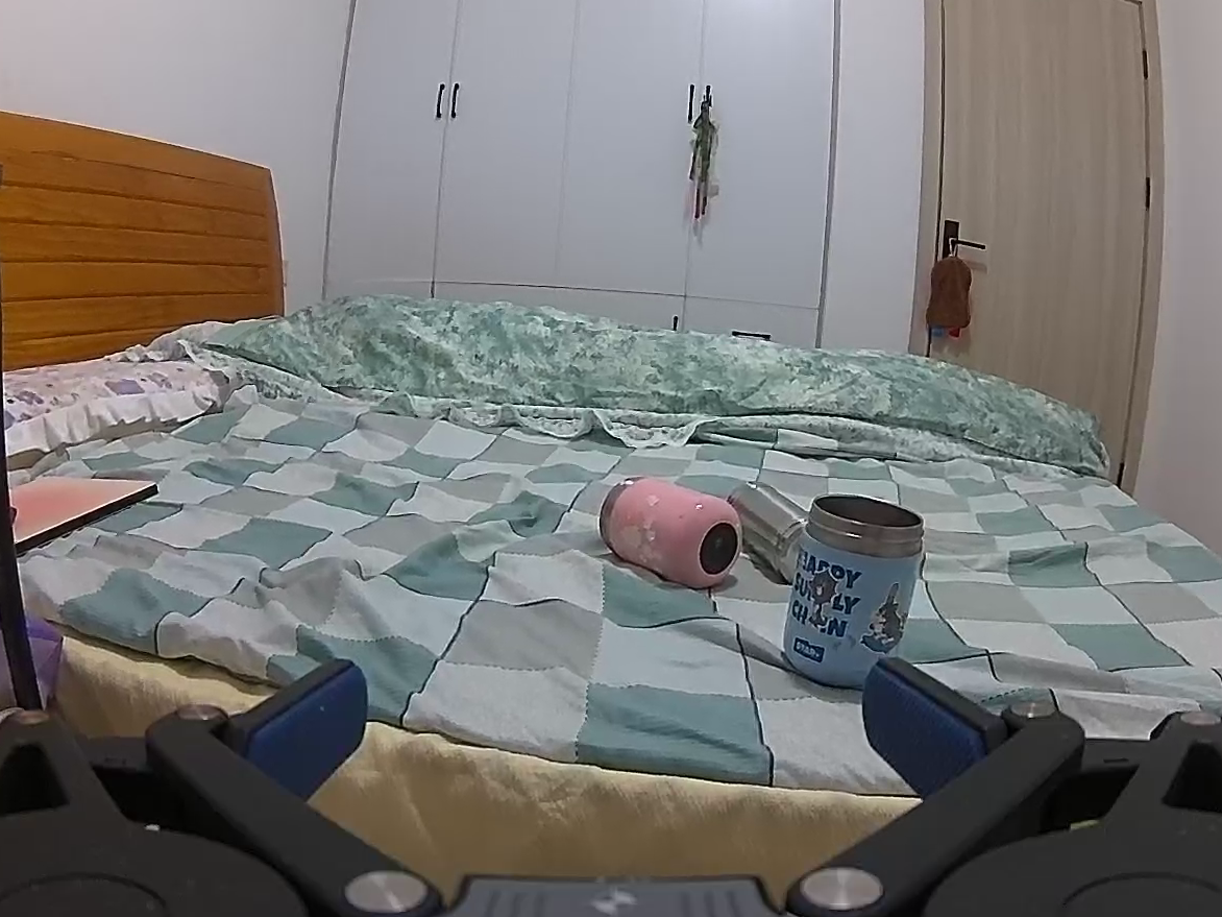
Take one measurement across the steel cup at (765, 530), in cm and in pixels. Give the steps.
Real size ≈ 6.6 cm
Opposite edges: (748, 552), (790, 501)
Size in the image = √((790 - 748)² + (552 - 501)²) = 66 px
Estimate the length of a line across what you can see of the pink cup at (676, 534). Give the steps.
Real size ≈ 13.1 cm
Opposite edges: (600, 509), (738, 554)
Size in the image = √((738 - 600)² + (554 - 509)²) = 145 px
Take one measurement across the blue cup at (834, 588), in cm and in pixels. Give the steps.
Real size ≈ 8.2 cm
Opposite edges: (790, 579), (911, 605)
Size in the image = √((911 - 790)² + (605 - 579)²) = 124 px
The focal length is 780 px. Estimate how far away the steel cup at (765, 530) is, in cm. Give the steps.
Depth = focal length × real size / size in the image = 780 × 6.6 / 66 = 78.0 cm
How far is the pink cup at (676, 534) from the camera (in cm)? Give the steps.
Depth = focal length × real size / size in the image = 780 × 13.1 / 145 = 70.5 cm
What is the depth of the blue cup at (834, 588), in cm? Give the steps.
Depth = focal length × real size / size in the image = 780 × 8.2 / 124 = 51.6 cm
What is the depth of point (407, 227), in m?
2.54
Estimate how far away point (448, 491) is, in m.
0.90
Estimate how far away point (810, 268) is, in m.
2.36
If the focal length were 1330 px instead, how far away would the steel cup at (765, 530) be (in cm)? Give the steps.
Depth = focal length × real size / size in the image = 1330 × 6.6 / 66 = 133.0 cm
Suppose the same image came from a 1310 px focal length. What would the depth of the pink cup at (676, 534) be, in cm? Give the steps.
Depth = focal length × real size / size in the image = 1310 × 13.1 / 145 = 118.4 cm
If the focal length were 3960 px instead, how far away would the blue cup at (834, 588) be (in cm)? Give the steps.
Depth = focal length × real size / size in the image = 3960 × 8.2 / 124 = 261.9 cm
